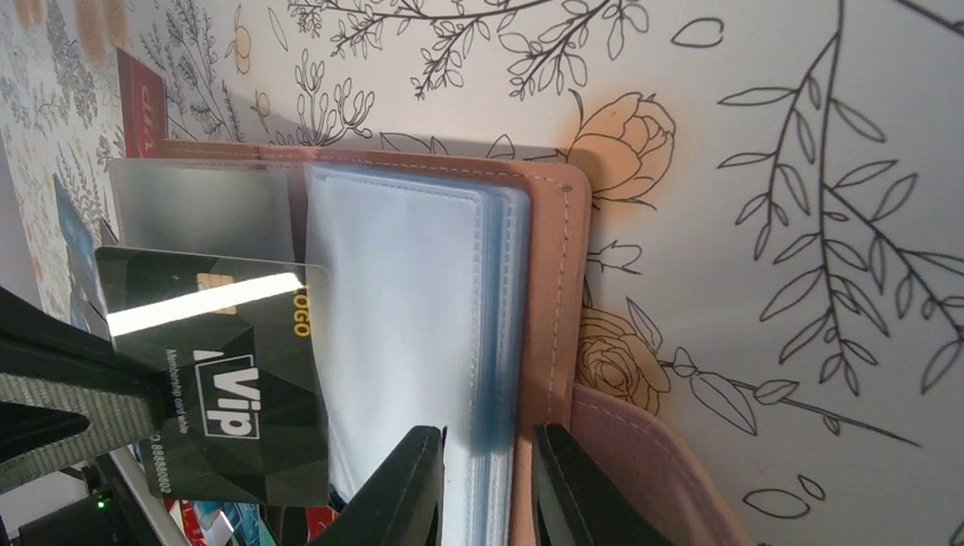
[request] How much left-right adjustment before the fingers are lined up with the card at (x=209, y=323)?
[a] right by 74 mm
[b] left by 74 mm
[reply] b
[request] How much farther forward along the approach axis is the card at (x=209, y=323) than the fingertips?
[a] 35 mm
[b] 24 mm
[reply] a
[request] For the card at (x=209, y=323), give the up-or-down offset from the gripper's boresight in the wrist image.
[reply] Up by 7 mm.
